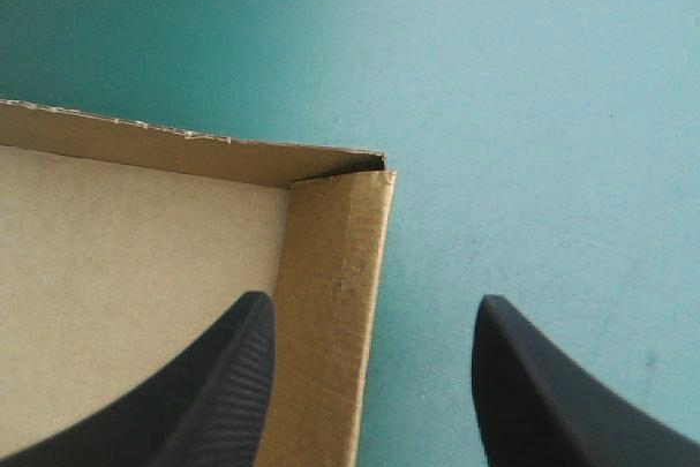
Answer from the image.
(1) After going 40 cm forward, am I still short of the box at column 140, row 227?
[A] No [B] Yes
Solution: [A]
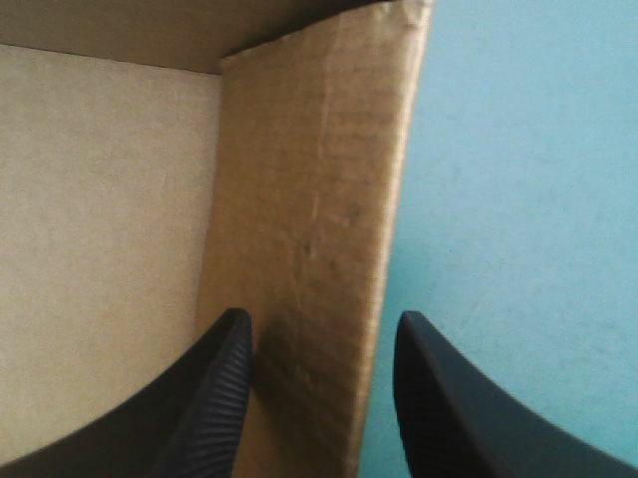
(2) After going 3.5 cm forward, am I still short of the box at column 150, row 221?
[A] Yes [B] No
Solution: [A]
